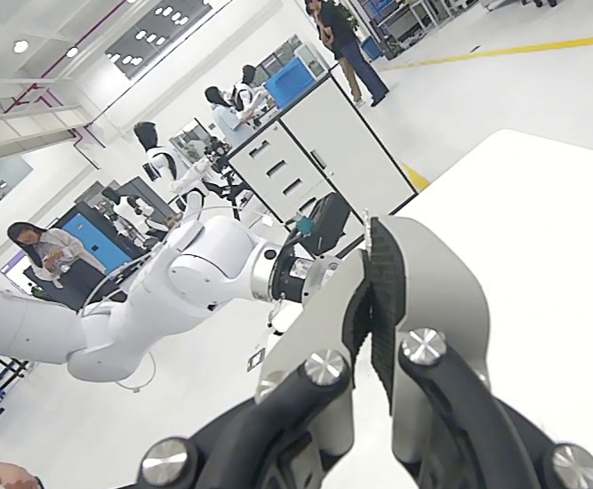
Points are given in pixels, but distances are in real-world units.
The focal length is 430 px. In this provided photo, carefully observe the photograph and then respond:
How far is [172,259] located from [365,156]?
206.9cm

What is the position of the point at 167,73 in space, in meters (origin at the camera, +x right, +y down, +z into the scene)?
(-1.809, -2.463, 6.368)

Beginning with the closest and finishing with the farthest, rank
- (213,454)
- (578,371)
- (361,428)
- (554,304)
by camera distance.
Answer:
1. (213,454)
2. (578,371)
3. (554,304)
4. (361,428)

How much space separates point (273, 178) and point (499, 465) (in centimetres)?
241.4

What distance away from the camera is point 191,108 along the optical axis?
21.122ft

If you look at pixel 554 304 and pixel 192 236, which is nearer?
pixel 554 304

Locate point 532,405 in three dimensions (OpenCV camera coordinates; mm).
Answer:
(196, 133, 322)

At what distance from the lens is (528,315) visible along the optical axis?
39.7cm

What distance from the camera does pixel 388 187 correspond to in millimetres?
2539

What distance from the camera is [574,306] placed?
36.1 cm

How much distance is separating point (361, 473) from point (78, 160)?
6.846 metres

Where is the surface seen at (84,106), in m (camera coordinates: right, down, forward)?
(-3.087, -2.043, 6.640)

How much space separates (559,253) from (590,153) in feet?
0.600

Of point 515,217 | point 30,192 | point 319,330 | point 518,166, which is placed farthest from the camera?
point 30,192

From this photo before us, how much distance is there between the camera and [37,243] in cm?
460.1

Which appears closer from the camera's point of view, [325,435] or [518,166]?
[325,435]

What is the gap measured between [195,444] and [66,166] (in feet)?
23.268

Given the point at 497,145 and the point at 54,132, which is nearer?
the point at 497,145

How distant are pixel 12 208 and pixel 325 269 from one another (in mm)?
6938

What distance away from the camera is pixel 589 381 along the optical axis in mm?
301

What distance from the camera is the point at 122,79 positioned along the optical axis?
6.566 m

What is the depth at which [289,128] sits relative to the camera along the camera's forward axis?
2369mm

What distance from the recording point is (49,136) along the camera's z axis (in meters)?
6.437
